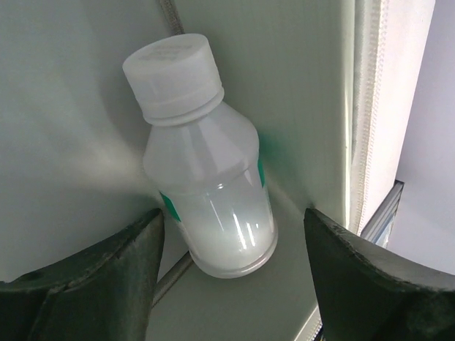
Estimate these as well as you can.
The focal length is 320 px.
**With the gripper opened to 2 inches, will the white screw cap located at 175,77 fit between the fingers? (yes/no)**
Yes

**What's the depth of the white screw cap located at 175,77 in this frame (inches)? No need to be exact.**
4

